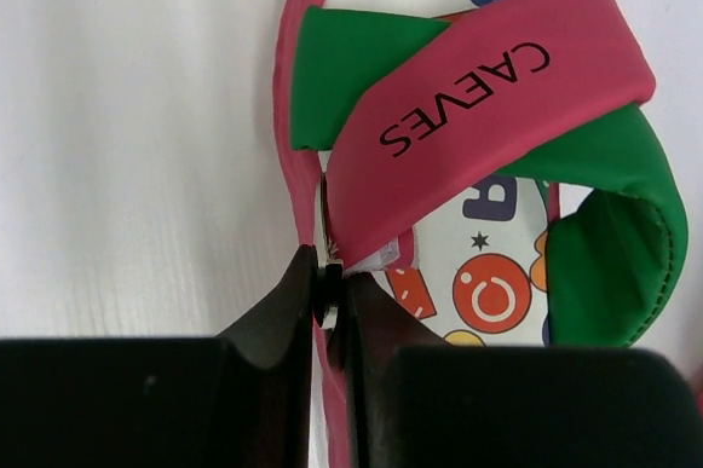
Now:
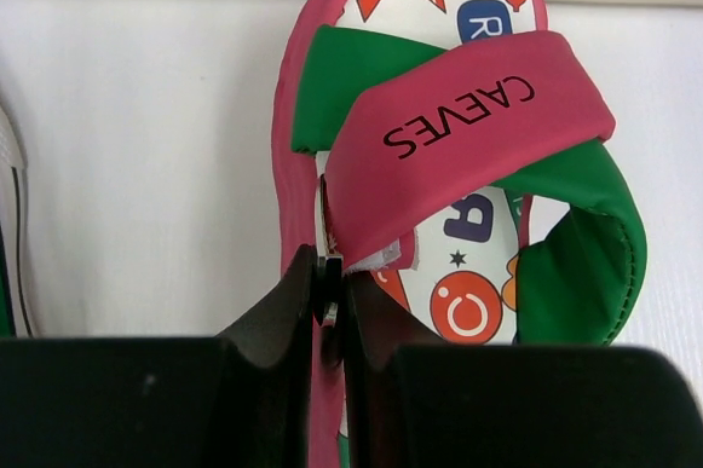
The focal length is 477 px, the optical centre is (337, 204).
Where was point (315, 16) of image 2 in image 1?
moved
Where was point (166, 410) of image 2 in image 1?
on the gripper
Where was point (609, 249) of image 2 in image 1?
moved
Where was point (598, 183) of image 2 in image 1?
moved
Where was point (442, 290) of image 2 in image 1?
moved
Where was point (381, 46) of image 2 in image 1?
moved
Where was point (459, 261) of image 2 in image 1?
moved
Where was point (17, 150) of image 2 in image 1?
out of view
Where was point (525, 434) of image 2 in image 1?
on the gripper
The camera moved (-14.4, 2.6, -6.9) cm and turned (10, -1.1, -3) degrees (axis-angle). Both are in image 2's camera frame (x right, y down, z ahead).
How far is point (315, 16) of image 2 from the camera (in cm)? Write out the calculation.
Match in image 1: it moved, so can't triangulate
Depth by eye ≈ 16.4 cm
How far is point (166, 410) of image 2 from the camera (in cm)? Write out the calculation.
Match in image 1: it moves with the camera, so can't triangulate
Depth by eye ≈ 3.2 cm
